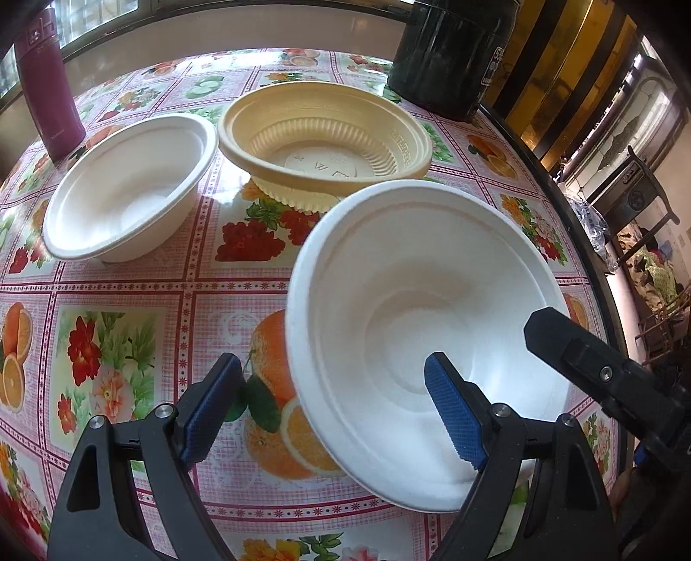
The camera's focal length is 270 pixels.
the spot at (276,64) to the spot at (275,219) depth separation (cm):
14.5
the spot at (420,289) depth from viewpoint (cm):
14.7
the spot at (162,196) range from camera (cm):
16.0
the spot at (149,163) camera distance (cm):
15.0
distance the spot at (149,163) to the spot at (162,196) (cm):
3.0
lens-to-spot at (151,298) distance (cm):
12.8
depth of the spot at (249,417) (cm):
11.2
